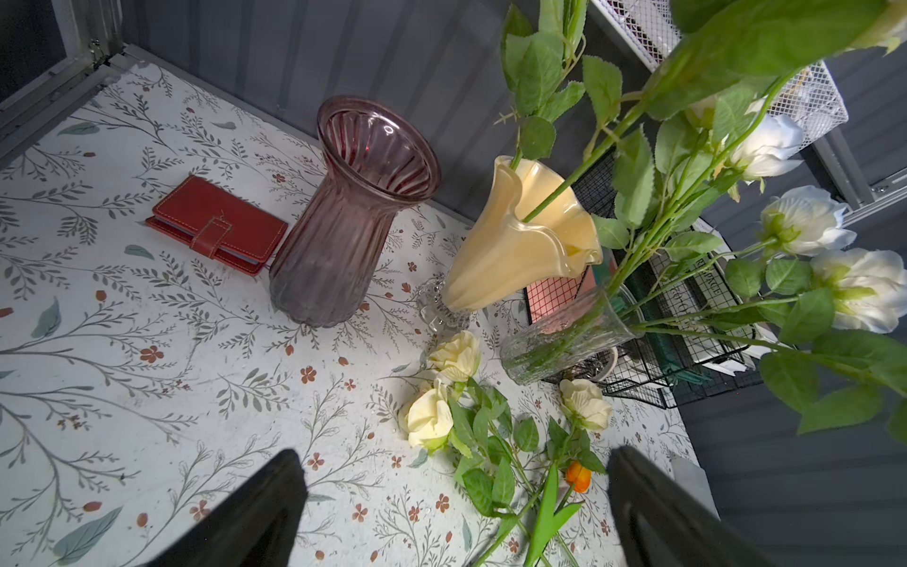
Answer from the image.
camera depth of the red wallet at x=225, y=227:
33.2 cm
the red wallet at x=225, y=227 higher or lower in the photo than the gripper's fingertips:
higher
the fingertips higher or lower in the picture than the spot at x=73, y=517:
higher
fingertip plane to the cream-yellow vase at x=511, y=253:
23.8 cm
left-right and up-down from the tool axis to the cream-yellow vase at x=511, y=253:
right: 6.0 cm, then down: 3.2 cm
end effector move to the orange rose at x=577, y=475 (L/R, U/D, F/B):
right: 17.2 cm, then down: 32.9 cm, then forward: 21.5 cm
